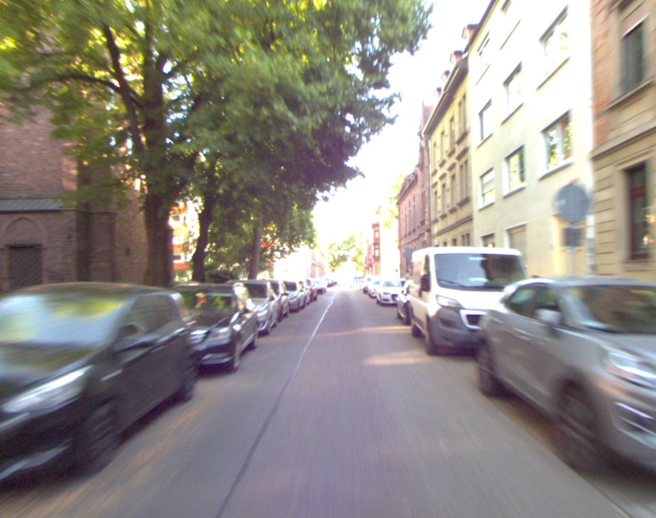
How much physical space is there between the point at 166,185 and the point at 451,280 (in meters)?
10.6

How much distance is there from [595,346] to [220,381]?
6041mm

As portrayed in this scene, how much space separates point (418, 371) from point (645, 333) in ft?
13.4

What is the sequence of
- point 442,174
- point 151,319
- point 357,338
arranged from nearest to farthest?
1. point 151,319
2. point 357,338
3. point 442,174

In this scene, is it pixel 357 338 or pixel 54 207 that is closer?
pixel 357 338

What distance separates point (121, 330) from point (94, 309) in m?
0.46

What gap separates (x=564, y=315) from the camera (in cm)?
473

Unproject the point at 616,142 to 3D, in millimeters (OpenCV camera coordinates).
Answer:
(6332, -2519, 11346)

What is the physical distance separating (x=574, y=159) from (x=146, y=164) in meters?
13.0

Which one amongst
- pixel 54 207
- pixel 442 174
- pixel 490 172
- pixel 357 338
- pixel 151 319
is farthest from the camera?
pixel 442 174

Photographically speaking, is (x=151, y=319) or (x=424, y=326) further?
(x=424, y=326)

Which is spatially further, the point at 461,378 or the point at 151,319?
the point at 461,378

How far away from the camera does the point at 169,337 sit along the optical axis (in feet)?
20.1

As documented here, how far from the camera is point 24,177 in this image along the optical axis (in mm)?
28041

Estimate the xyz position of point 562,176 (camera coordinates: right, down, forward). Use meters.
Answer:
(6.53, -2.25, 14.39)

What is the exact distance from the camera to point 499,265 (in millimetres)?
12215

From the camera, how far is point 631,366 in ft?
12.2

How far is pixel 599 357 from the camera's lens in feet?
13.2

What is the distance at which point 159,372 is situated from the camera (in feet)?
18.6

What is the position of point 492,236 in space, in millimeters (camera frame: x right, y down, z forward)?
(7004, -907, 21953)

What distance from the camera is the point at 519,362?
508 cm

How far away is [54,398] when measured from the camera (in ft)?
13.0

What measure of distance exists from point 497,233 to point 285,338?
1071 cm
